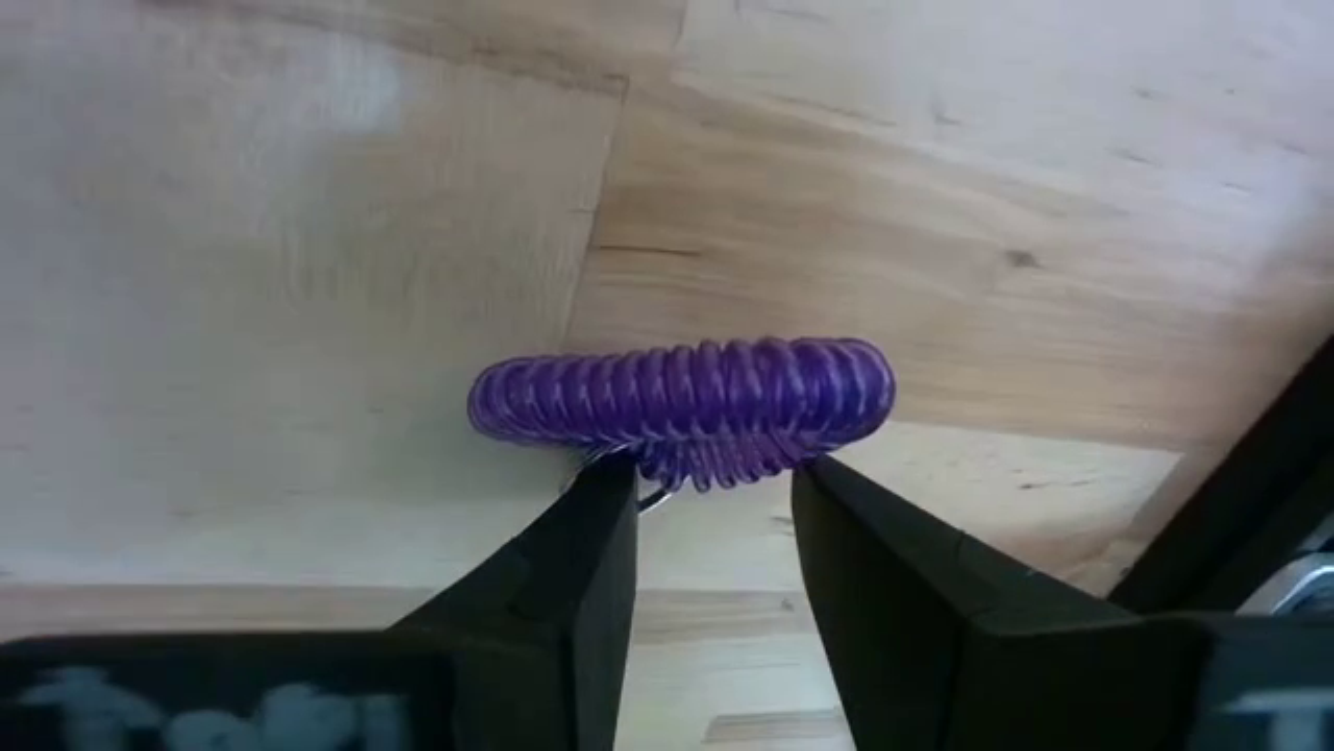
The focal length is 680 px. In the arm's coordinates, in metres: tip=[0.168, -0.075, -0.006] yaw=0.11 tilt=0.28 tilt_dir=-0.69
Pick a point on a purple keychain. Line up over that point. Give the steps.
Purple keychain: at (724, 409)
Where the gripper would land: (728, 485)
Offset right in the picture: about -0.004 m
Offset up in the picture: about 0.020 m
Picture right, in the arm's axes = (cos(yaw), sin(yaw)) = (cos(0.11), sin(0.11)) = (0.994, 0.110)
Picture up, in the arm's axes = (-sin(yaw), cos(yaw)) = (-0.110, 0.994)
Move = offset right * picture right + offset up * picture up = -0.004 * (0.994, 0.110) + 0.020 * (-0.110, 0.994) = (-0.006, 0.019) m
Target = tip + move = (0.168, -0.075) + (-0.006, 0.019) = (0.162, -0.056) m
Length of the move = sqrt((-0.006)^2 + 0.019^2) = 0.01992 m
Lined up already (within 0.02 m)? 0.01992 < 0.02, so yes
